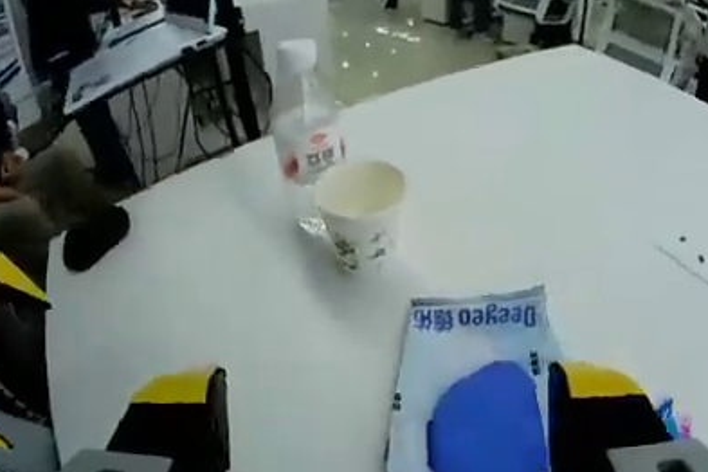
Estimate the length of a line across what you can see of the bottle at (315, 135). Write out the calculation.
True span ≈ 5.6 cm
Endpoints: (273, 140), (342, 133)
Apparent span = sqrt((342 - 273)^2 + (140 - 133)^2) = 69 px
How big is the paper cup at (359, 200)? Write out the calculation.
True span ≈ 8.3 cm
Endpoints: (358, 163), (363, 268)
Apparent span = sqrt((363 - 358)^2 + (268 - 163)^2) = 105 px
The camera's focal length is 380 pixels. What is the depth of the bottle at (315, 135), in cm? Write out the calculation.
Distance = focal length * true span / apparent span = 380 * 5.6 / 69 = 30.8 cm
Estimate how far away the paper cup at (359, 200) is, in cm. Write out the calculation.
Distance = focal length * true span / apparent span = 380 * 8.3 / 105 = 30.0 cm
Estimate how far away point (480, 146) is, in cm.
47.2
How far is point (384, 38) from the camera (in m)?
3.50
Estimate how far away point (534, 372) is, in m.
0.23
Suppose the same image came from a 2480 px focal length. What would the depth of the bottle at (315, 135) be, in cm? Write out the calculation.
Distance = focal length * true span / apparent span = 2480 * 5.6 / 69 = 201.3 cm
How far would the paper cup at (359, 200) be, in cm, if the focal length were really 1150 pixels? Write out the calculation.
Distance = focal length * true span / apparent span = 1150 * 8.3 / 105 = 90.9 cm
